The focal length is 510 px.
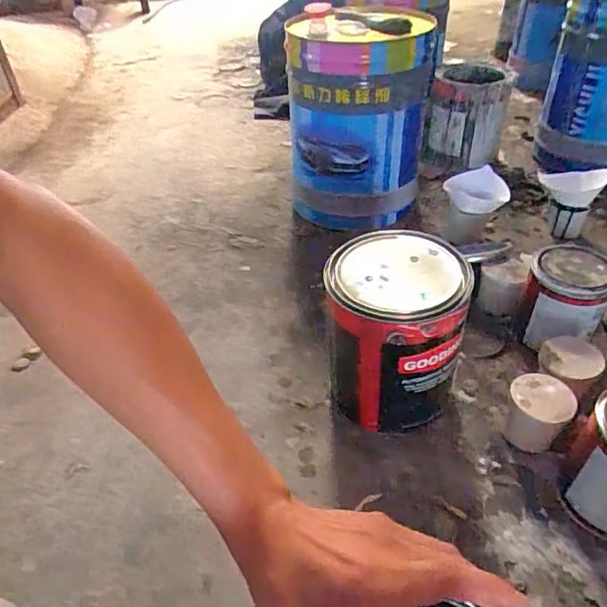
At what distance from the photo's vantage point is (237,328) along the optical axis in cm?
81.9

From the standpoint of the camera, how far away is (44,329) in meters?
0.31

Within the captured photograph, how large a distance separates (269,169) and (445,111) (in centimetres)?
41.7

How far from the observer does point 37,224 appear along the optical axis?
289 millimetres

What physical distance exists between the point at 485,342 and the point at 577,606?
353mm

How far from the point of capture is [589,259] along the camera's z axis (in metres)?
0.68

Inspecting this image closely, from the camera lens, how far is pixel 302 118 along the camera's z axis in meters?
0.91

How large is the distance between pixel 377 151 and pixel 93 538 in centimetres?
72.4

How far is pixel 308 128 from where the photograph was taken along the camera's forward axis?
3.009 feet

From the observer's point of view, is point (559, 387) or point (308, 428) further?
point (308, 428)

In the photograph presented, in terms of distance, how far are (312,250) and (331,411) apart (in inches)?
14.82

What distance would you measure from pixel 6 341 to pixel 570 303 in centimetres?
82.5

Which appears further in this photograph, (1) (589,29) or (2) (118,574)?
(1) (589,29)

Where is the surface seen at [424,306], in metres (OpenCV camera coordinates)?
(0.127, 0.003, 0.535)

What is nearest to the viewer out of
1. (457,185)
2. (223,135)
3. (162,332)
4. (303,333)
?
(162,332)

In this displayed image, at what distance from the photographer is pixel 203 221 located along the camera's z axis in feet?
3.49

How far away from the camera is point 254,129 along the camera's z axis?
4.680 ft

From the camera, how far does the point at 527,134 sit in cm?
126.5

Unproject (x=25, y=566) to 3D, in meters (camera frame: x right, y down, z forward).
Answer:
(-0.297, 0.282, 0.545)

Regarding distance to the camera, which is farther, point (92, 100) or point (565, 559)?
point (92, 100)

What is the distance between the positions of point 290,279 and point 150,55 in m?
1.52

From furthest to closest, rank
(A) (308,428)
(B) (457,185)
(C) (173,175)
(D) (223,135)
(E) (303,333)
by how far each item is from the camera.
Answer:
(D) (223,135) > (C) (173,175) > (B) (457,185) > (E) (303,333) > (A) (308,428)

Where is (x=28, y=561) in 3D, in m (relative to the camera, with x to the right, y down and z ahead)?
(-0.297, 0.279, 0.550)
